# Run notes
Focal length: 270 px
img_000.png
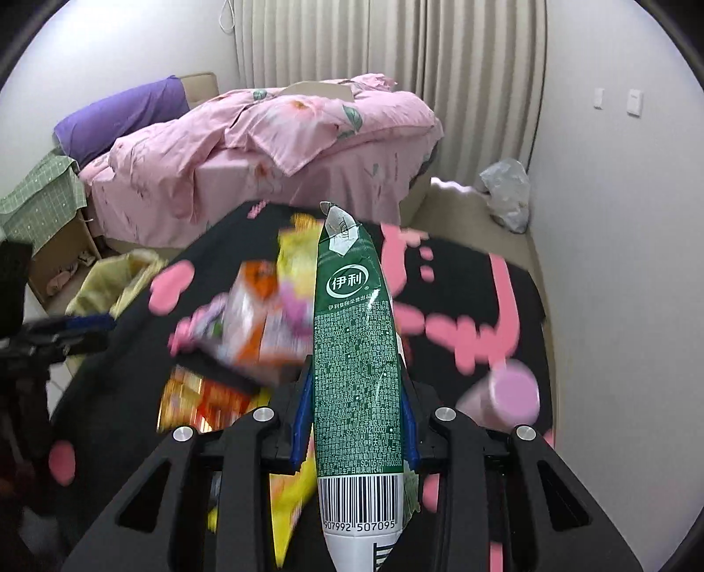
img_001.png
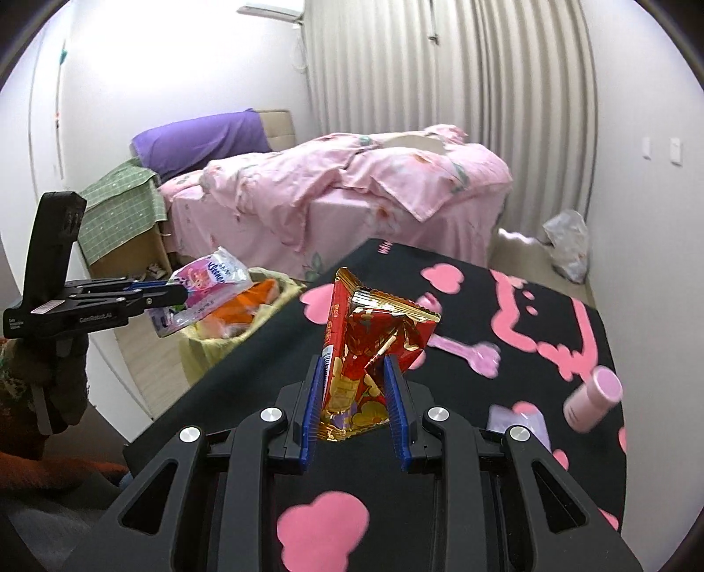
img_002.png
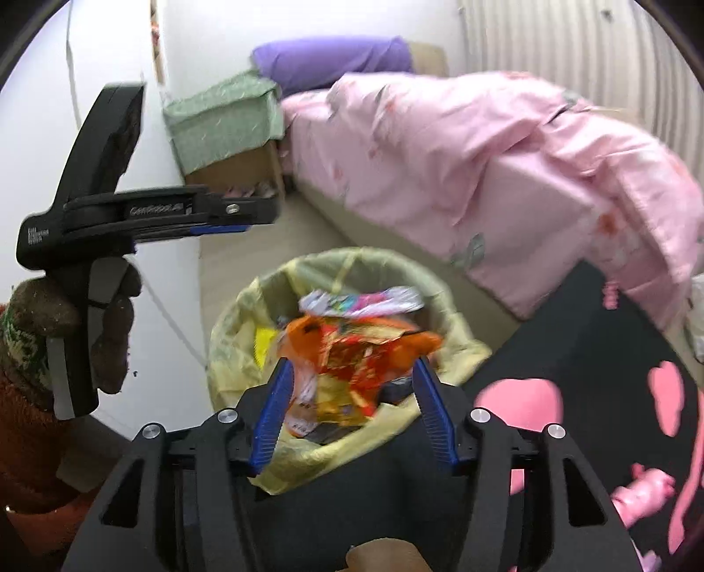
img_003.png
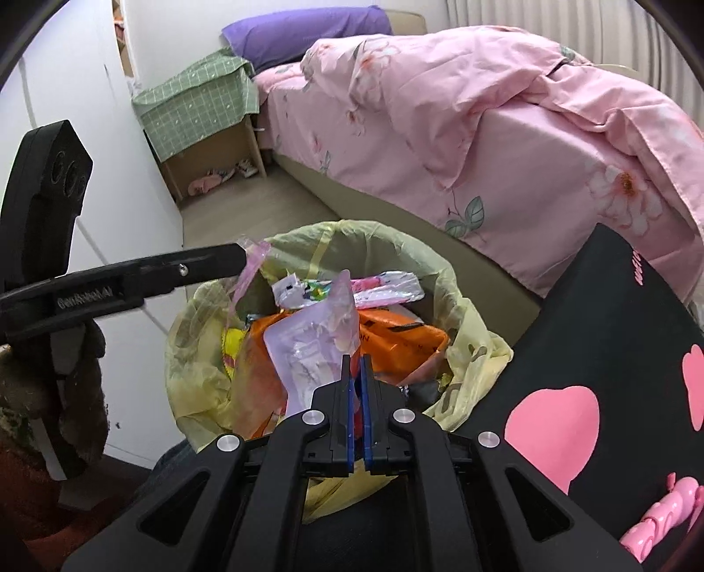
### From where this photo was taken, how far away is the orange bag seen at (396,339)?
7.0 inches

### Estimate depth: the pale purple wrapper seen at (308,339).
6.2 inches

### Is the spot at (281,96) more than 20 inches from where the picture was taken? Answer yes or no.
Yes

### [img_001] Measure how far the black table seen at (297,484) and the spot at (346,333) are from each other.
6.5 inches

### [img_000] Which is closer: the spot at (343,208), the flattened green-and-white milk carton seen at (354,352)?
The flattened green-and-white milk carton seen at (354,352)

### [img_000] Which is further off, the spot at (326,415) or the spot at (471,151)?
The spot at (471,151)

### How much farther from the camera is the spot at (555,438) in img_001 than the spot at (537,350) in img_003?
3.2 inches

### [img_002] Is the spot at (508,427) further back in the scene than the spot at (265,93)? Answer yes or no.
No

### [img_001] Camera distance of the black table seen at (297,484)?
7.5 inches

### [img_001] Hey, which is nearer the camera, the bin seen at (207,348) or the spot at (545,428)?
The spot at (545,428)

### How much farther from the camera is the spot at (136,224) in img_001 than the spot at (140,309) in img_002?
30.9 inches

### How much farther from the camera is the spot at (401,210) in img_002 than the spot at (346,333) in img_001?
21.5 inches

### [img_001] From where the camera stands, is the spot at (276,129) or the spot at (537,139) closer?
The spot at (537,139)

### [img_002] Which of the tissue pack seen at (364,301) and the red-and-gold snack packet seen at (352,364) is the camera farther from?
The tissue pack

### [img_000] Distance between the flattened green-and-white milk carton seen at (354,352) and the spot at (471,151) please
85.9 inches

